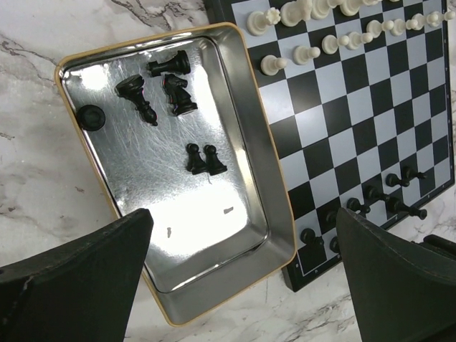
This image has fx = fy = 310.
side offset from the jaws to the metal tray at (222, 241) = 0.024 meters to the left
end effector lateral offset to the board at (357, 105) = 0.107 meters to the right
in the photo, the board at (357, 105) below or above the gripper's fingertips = above
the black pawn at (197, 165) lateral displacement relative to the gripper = 0.040 meters to the left
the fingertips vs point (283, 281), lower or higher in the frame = higher
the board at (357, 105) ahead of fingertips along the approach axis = 0.169 meters
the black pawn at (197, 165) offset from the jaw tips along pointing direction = 0.083 meters
